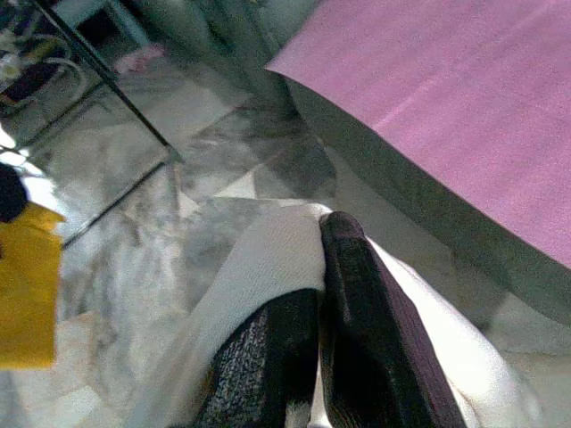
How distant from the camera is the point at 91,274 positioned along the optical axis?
1067mm

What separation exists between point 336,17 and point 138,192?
881mm

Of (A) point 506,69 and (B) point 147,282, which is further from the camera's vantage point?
(B) point 147,282

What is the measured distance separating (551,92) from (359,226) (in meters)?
0.39

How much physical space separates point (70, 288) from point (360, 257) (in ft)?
3.99

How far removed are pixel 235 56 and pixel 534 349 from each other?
2.993 feet

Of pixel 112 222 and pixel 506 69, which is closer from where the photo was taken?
pixel 506 69

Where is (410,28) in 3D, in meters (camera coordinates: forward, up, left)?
(0.453, 0.231, -0.158)

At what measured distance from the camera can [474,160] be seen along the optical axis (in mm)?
354

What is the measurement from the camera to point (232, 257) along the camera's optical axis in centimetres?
7.9

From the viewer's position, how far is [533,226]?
310 millimetres

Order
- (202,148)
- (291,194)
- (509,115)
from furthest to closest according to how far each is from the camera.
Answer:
(202,148) → (291,194) → (509,115)

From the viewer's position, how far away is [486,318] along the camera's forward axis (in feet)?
2.16

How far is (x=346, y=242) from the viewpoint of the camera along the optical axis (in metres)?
0.07

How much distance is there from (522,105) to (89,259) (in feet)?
3.75

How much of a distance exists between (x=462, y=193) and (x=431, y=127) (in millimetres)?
82

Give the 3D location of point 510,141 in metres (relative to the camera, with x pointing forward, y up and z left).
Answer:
(0.350, 0.068, -0.219)

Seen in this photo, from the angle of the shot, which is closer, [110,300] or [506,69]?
[506,69]

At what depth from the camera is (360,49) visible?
0.46 meters

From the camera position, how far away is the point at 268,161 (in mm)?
1019

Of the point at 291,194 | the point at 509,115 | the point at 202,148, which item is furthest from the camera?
the point at 202,148

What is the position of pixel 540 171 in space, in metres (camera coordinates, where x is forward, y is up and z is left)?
(0.328, 0.037, -0.232)

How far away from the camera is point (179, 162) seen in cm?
116.2
